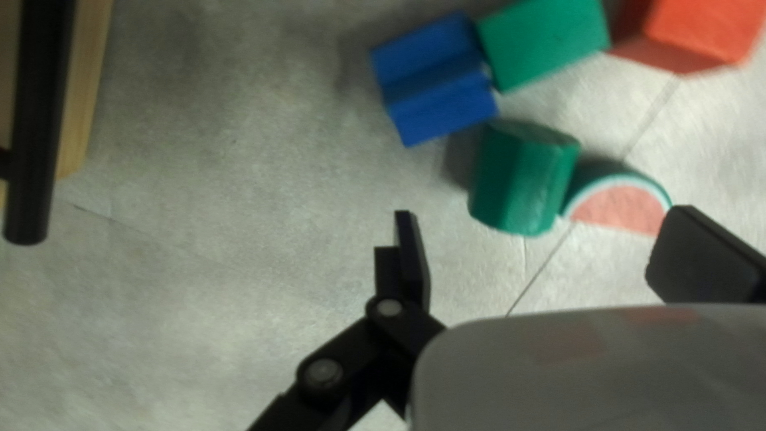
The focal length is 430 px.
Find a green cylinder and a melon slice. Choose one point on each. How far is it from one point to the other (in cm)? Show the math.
Green cylinder: at (523, 179), depth ≈ 17.4 cm
Melon slice: at (623, 204), depth ≈ 19.2 cm
Gap across the image ≈ 5.2 cm
Depth gap = 19.2 − 17.4 = 1.8 cm
Total distance = √(gap across the image² + depth gap²) = √(5.2² + 1.8²) = 5.5 cm
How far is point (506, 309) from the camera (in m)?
0.246
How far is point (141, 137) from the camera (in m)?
0.217
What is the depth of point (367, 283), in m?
0.244
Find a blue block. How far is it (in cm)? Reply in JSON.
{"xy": [435, 80], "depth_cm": 16.1}
